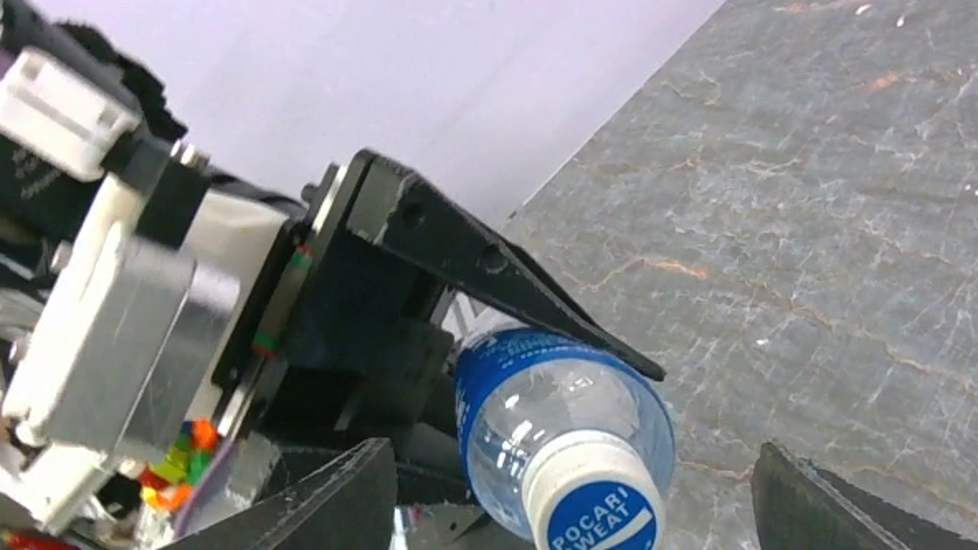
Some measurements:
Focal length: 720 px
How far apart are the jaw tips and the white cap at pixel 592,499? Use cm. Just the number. 1.3
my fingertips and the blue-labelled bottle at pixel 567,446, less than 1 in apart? yep
